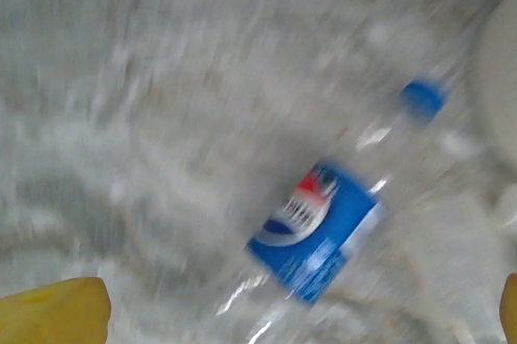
Looking down the gripper's axis, the fingertips are behind the blue-capped bottle near (318, 236) by 13.0 centimeters.
Aligning the TCP with the blue-capped bottle near (318, 236) requires a shift to the right.
